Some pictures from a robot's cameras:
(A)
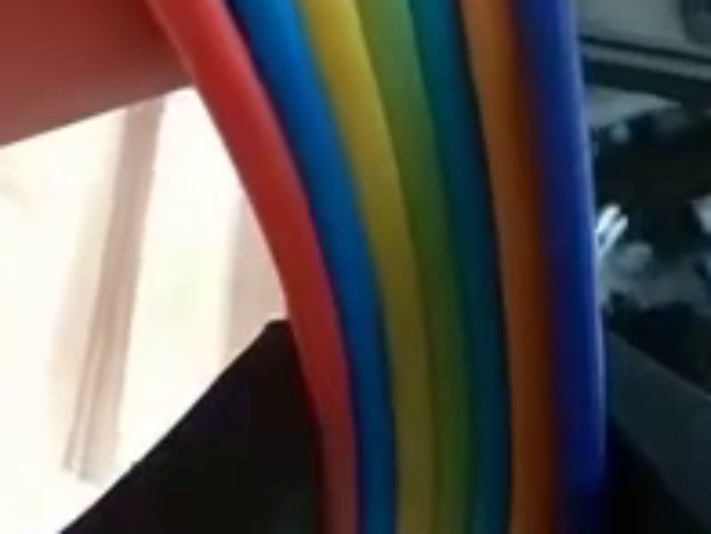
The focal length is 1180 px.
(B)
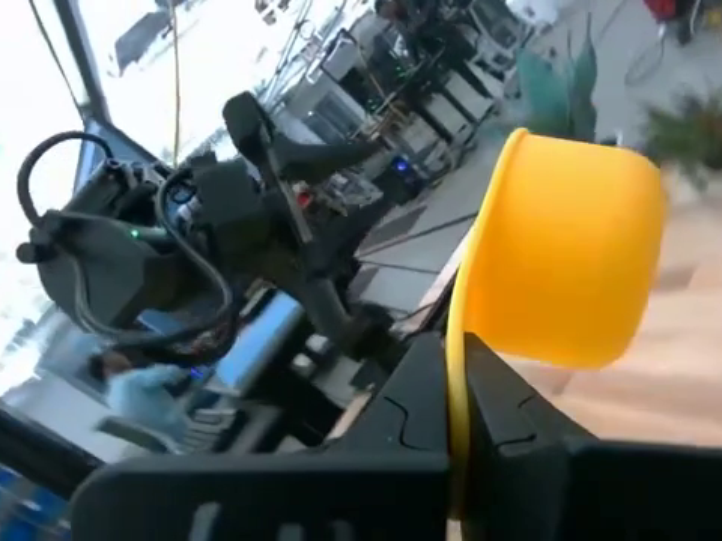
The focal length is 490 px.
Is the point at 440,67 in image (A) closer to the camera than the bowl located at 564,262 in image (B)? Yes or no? yes
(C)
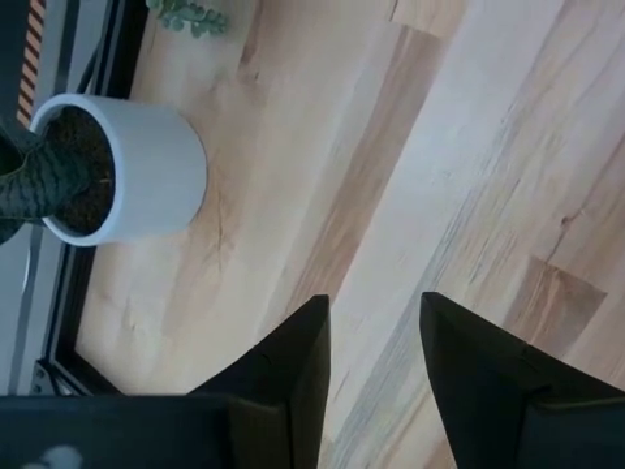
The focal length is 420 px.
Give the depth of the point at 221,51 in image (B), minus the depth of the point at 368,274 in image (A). 4.375 m
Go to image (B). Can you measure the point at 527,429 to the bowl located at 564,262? 0.060 m
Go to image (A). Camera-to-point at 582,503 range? 0.084 m
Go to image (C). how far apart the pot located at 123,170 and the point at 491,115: 0.215 m
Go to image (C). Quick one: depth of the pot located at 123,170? 0.259 m
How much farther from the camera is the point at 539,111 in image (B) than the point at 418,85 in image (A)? 0.532 m
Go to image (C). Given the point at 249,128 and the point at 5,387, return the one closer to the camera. the point at 249,128
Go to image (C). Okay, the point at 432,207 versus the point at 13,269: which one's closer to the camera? the point at 432,207
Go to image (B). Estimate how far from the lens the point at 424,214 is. 4.264 m
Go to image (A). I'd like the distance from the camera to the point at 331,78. 0.068 m
